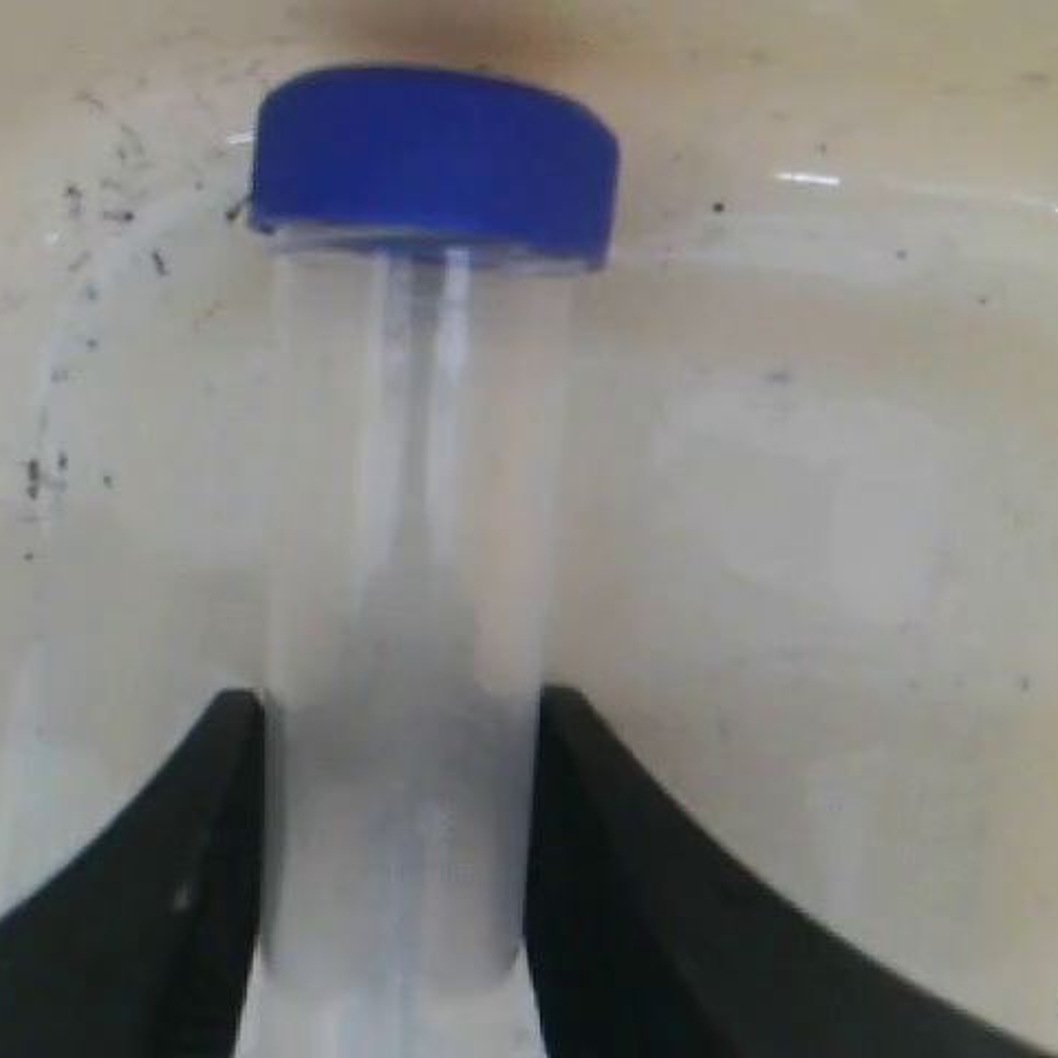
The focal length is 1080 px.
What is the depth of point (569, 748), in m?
0.102
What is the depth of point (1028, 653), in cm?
11.8
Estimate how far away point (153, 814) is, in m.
0.089
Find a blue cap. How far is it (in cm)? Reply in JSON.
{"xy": [430, 162], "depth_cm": 8.1}
